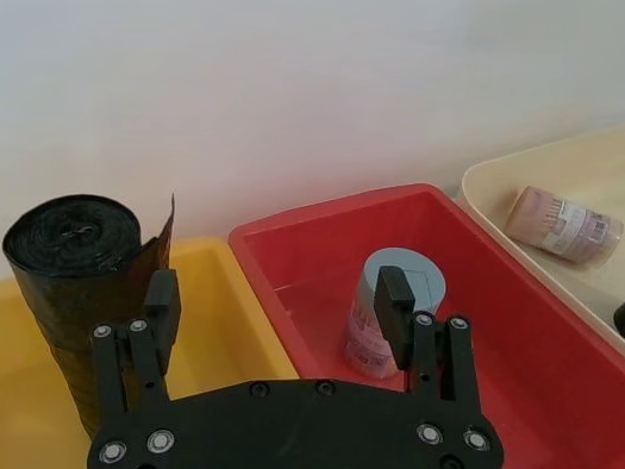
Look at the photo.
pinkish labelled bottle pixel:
564,225
